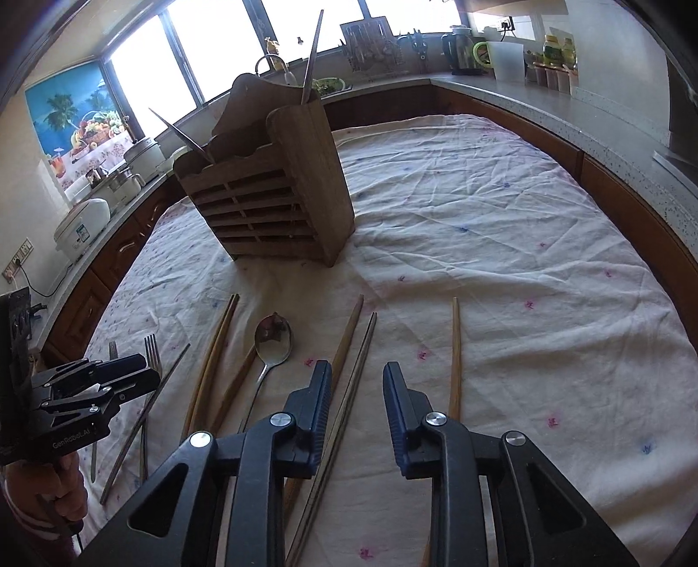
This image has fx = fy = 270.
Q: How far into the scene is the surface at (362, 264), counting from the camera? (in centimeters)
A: 22.4cm
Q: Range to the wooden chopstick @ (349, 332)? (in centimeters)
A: 18.4cm
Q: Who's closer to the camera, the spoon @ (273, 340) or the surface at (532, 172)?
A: the spoon @ (273, 340)
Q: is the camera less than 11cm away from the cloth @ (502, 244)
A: no
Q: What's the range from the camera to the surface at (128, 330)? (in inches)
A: 10.8in
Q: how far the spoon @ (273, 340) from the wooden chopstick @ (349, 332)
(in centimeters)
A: 5.3cm
